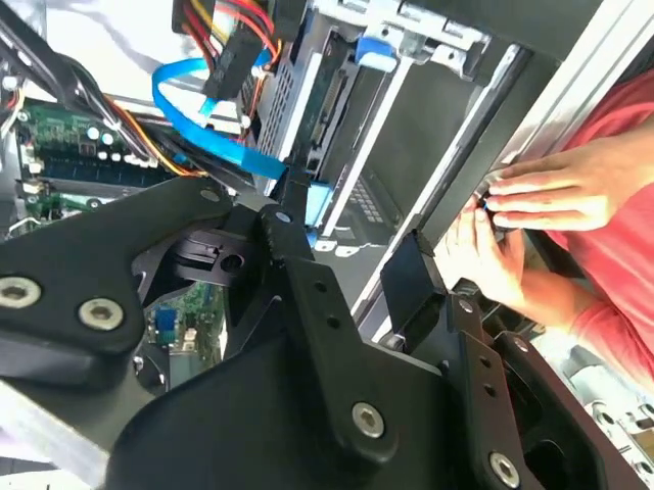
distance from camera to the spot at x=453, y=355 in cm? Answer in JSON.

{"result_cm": 9.3}

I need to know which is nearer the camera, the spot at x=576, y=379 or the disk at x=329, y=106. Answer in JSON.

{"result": "disk at x=329, y=106"}

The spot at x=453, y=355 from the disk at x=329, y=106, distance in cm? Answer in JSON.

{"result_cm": 13.5}

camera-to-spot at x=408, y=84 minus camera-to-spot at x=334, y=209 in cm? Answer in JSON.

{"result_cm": 4.6}

